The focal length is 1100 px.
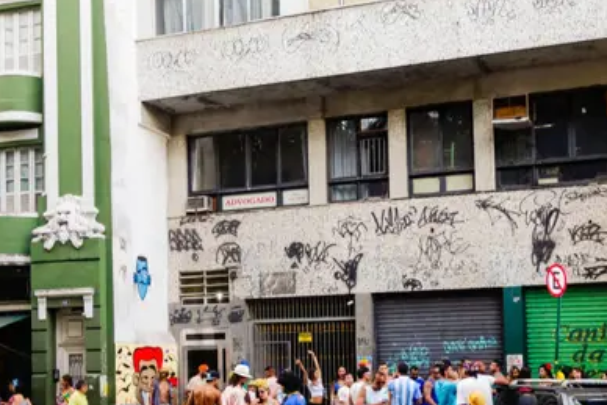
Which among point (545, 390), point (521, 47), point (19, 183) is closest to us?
point (545, 390)

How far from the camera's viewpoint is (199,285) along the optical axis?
2309 cm

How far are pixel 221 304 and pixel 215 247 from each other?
118cm

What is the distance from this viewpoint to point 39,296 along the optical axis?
870 inches

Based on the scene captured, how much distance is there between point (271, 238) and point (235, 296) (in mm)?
1426

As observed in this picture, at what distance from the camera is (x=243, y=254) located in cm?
2254

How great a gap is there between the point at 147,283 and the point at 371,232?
4906mm

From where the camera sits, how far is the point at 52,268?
867 inches

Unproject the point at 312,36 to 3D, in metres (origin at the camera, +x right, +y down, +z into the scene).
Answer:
(0.16, -3.19, 21.13)

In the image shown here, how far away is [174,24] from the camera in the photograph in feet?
75.8

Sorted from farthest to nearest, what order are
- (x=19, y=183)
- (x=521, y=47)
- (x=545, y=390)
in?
(x=19, y=183) → (x=521, y=47) → (x=545, y=390)

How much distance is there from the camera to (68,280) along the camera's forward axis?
21.9 metres

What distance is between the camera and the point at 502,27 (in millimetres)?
19586

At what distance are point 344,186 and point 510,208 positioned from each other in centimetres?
349

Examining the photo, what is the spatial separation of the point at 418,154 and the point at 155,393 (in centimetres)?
681

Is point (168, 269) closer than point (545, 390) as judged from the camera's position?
No

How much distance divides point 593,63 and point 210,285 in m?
8.88

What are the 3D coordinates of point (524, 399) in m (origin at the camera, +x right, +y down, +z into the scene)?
(2.53, 2.25, 12.61)

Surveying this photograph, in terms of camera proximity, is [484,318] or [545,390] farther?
[484,318]

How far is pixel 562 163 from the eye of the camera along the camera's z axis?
796 inches

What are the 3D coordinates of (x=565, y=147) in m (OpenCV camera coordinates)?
(4.81, -1.01, 20.26)

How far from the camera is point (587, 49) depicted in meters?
19.5
